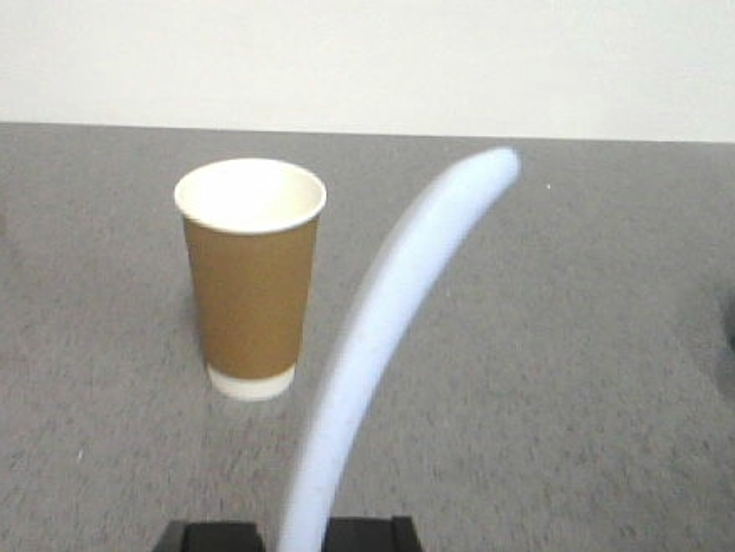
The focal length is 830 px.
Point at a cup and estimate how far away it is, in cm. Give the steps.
Location: (249, 211)
Edge pixels: (243, 159), (287, 387)
Span in pixels = sqrt((287 - 243)**2 + (387 - 159)**2) = 232 px
True span ~ 14.7 cm
Depth = focal length * true span / span in pixels = 830 * 14.7 / 232 = 52.6 cm
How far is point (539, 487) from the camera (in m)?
0.48
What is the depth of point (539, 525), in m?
0.46
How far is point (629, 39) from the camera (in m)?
0.84
